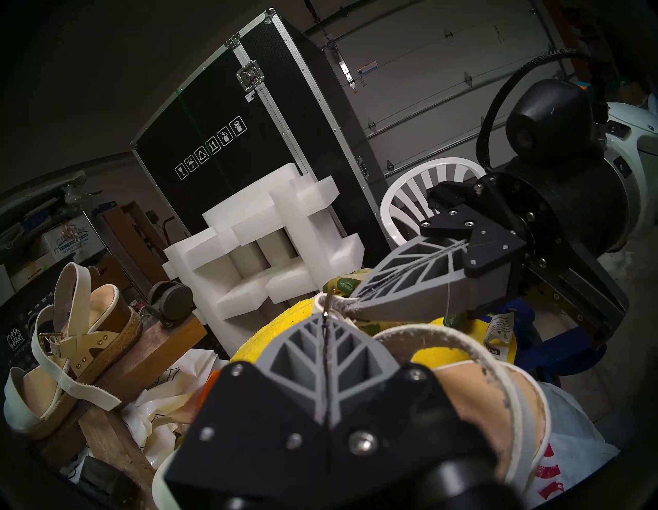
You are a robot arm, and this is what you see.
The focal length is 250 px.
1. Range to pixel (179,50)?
228.1 centimeters.
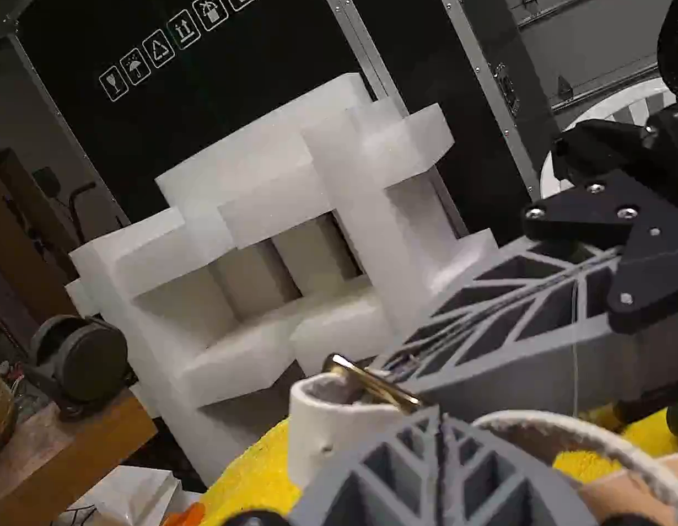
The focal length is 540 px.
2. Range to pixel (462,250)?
98.2 centimeters.
